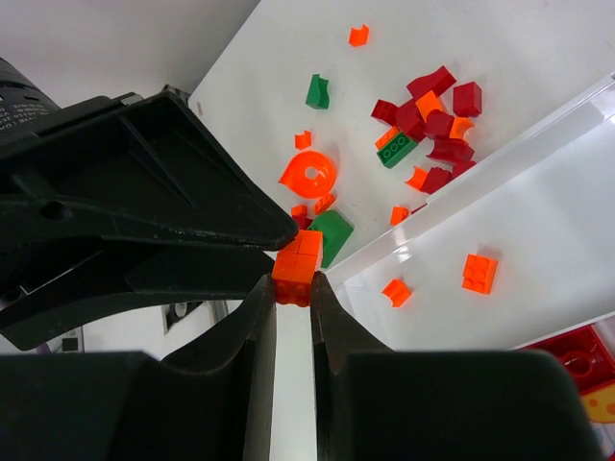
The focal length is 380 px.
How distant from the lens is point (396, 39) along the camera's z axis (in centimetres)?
34.5

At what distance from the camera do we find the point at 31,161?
0.128m

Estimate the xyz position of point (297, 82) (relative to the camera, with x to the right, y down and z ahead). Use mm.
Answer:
(-14, -173, 433)

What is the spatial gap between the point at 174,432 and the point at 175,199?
4.31 inches

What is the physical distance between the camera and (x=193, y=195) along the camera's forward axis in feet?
0.472

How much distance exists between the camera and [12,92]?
0.565 feet

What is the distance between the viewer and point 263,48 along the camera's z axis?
1.608ft

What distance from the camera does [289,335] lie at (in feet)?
1.265

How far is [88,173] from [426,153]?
0.812 feet

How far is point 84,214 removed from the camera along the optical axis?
127 mm

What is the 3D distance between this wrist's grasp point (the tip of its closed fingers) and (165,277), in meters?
0.061

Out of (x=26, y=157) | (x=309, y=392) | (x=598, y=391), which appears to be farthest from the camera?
(x=309, y=392)

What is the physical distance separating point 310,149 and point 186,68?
15.58 inches

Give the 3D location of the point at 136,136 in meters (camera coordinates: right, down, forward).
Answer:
(-0.067, -0.037, 0.146)

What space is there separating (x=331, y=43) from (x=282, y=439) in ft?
1.347

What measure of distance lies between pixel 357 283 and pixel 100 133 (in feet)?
0.790

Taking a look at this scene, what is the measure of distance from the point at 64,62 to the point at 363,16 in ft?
1.592

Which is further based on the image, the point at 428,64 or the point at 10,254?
the point at 428,64

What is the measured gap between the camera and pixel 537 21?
26.2 cm

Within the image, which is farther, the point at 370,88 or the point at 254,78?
the point at 254,78

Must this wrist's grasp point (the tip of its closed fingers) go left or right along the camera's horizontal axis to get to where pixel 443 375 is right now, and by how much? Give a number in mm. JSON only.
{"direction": "right", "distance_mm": 17}

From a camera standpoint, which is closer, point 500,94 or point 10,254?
point 10,254

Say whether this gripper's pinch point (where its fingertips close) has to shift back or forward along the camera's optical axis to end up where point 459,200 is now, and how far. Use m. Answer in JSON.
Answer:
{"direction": "forward", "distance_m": 0.114}

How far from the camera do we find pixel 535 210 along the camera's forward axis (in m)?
0.243

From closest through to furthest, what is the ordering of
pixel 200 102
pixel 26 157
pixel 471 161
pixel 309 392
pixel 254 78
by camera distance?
1. pixel 26 157
2. pixel 471 161
3. pixel 309 392
4. pixel 254 78
5. pixel 200 102

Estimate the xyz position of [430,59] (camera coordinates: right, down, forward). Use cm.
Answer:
(10.2, -14.7, 31.7)

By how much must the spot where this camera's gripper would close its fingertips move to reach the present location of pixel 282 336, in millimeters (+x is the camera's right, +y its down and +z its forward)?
(-23, 88, 244)
